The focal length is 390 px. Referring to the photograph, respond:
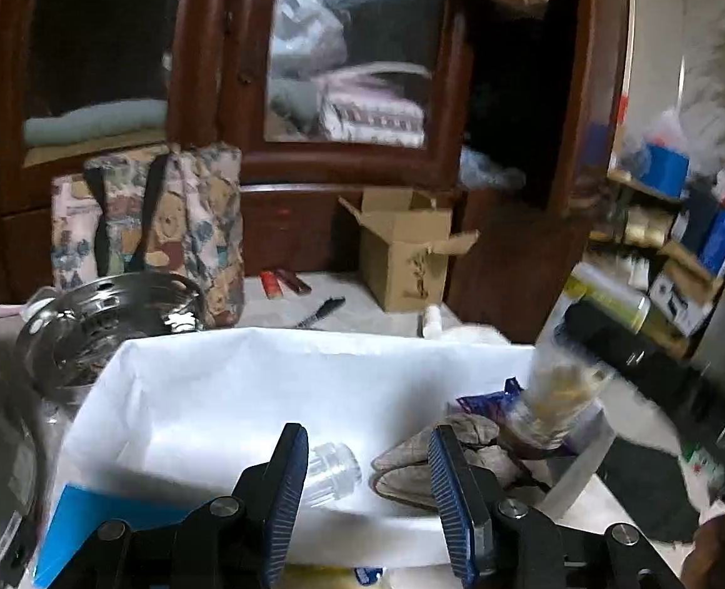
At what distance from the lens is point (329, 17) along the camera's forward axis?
0.489 m

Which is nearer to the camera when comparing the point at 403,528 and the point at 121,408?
the point at 403,528

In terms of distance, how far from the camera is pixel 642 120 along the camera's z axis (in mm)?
993

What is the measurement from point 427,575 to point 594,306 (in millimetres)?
202

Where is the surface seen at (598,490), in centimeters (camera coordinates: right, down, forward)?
(21.6, 17.2, 26.8)

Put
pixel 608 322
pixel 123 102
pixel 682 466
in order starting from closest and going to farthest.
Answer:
pixel 608 322
pixel 123 102
pixel 682 466

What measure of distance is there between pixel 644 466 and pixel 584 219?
2.769 ft

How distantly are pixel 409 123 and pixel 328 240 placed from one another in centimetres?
23.2

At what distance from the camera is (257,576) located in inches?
2.28

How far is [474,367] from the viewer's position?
0.291 meters

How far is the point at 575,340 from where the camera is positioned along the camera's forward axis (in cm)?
13.5

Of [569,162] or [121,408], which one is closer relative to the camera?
[121,408]

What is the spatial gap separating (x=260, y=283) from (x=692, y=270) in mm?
1336

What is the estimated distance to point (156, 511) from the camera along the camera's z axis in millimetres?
133

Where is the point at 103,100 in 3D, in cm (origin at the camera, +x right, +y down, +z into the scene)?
(-38.9, -30.8, 43.2)

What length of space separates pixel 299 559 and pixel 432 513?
11.9 centimetres

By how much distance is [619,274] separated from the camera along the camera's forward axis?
1.089m

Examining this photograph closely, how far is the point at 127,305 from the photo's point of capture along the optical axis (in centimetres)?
37.7

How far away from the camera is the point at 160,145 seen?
38.0 cm

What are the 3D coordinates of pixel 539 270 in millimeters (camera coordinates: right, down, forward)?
(376, -59, 764)

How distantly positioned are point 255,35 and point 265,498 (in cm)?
56.2

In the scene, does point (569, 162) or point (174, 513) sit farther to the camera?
point (569, 162)

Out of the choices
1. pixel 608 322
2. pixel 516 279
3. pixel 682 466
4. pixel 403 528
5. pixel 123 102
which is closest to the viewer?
pixel 608 322
